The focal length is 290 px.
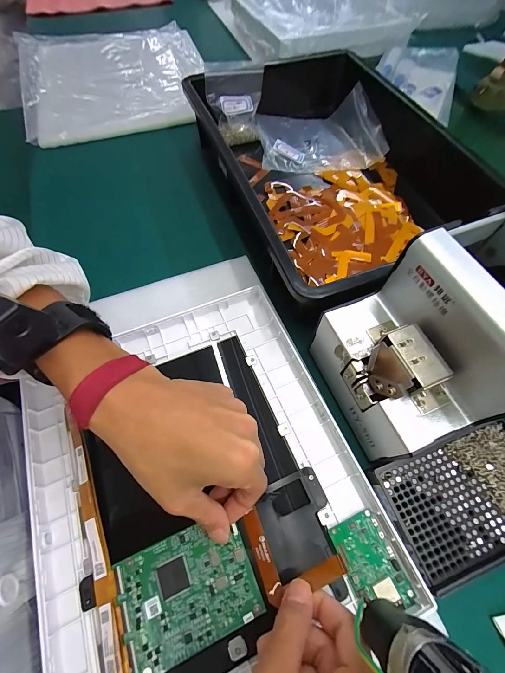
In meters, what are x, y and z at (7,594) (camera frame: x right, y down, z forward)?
(-0.176, 0.185, 0.208)

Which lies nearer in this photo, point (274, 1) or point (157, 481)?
point (157, 481)

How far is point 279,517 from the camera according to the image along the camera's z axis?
0.769ft

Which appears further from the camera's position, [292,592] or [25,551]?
[25,551]

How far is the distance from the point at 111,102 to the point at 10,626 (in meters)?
0.710

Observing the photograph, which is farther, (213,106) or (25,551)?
(213,106)

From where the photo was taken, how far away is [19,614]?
213 mm

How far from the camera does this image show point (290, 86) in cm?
48.2

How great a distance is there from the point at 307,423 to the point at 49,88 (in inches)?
28.73

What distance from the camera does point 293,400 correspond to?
0.925 feet

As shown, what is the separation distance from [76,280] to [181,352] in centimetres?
11.4

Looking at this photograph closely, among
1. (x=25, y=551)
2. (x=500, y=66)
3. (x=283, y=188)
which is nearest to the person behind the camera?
(x=25, y=551)

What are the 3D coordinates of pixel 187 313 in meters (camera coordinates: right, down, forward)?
(-0.071, -0.025, 0.316)

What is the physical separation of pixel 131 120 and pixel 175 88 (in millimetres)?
123

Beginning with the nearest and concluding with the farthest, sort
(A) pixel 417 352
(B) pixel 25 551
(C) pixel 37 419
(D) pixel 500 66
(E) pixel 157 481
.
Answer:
1. (E) pixel 157 481
2. (A) pixel 417 352
3. (B) pixel 25 551
4. (C) pixel 37 419
5. (D) pixel 500 66

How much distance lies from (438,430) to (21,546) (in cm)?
33.2

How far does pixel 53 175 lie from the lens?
52.9 cm

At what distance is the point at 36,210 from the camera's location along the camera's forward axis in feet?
1.925

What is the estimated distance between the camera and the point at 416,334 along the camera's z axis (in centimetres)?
21.1

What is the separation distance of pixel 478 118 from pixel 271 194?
498 millimetres

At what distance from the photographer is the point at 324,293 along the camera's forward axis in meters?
0.259

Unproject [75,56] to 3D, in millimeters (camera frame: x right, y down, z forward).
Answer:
(-365, -576, 596)

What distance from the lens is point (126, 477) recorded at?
1.388 feet
